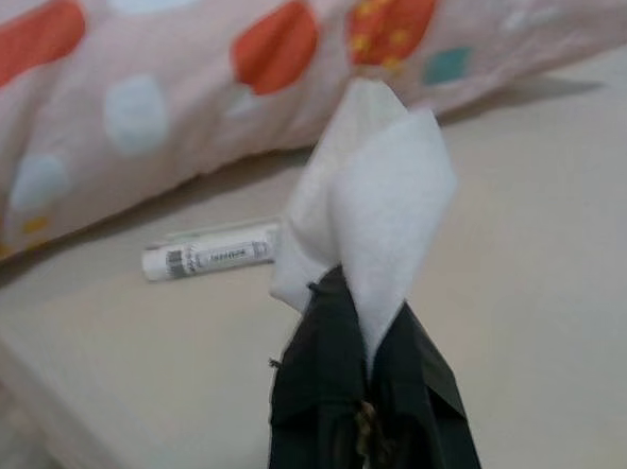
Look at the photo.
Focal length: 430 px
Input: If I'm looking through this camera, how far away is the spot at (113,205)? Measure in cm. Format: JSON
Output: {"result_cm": 27.6}
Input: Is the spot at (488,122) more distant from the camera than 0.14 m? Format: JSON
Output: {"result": true}
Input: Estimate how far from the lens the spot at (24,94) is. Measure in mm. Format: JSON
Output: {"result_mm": 214}
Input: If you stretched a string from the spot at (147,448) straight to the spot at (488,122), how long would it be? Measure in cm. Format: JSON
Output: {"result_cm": 31.7}
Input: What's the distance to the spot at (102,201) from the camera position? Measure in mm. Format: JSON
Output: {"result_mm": 268}
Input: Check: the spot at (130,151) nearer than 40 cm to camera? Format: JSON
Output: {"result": true}
